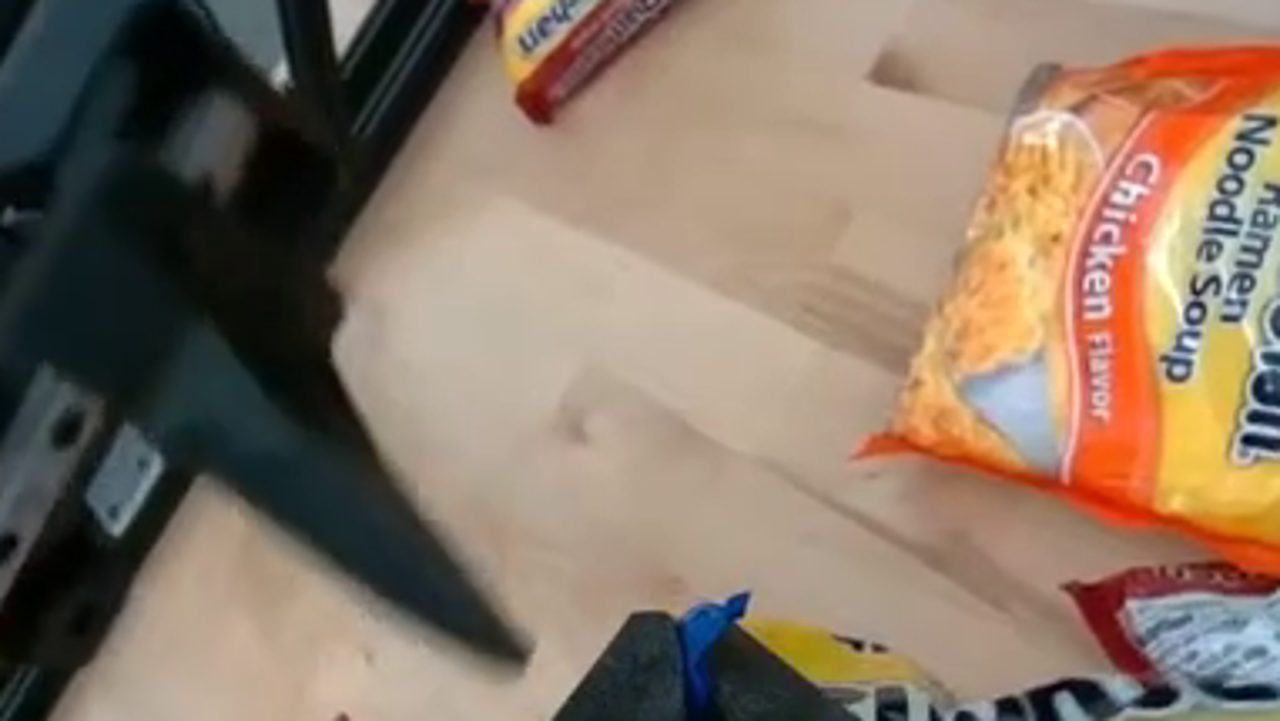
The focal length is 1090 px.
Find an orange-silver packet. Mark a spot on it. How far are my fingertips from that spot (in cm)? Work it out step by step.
Where the fingertips would meet: pixel (688, 680), depth ≈ 11.0 cm
Orange-silver packet: pixel (1194, 216), depth ≈ 26.9 cm
Ahead = object depth - fingertip depth = 26.9 - 11.0 = 15.9 cm
Right of the fingertips ≈ 14.2 cm
Down from the fingertips ≈ -8.7 cm
Distance = sqrt(ahead^2 + right^2 + down^2) = sqrt(15.9^2 + 14.2^2 + (-8.7)^2) = 23.0 cm
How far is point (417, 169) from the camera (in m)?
0.555
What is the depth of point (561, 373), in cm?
44.1
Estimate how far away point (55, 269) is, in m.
0.129
